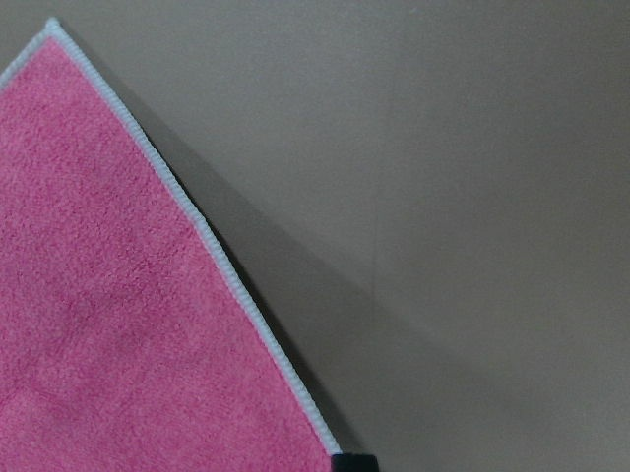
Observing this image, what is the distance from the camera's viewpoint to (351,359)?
0.20 metres

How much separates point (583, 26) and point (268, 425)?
0.20 metres

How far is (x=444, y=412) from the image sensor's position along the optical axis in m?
0.19

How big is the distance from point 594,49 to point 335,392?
0.567 ft

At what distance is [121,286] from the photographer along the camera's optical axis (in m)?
0.21

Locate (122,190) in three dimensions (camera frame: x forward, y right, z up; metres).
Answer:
(0.209, -0.089, 0.020)

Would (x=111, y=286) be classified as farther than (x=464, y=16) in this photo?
Yes

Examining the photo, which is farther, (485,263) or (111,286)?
(111,286)

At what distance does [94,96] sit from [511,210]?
0.629 ft

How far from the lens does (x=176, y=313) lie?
202 mm

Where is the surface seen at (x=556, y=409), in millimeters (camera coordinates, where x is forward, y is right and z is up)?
(182, 97, -71)

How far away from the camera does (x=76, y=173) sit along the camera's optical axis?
21.3 cm

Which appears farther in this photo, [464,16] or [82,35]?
[82,35]

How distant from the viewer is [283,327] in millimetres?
202

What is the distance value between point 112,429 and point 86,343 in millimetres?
41

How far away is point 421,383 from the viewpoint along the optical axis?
0.19 metres

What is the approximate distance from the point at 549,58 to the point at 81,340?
23.3cm

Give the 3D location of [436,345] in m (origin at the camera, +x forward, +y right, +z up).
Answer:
(0.190, 0.051, -0.047)

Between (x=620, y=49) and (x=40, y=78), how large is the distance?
0.825ft

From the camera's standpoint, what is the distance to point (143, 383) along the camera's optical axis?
20.2 cm

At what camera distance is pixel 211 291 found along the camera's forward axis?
201mm
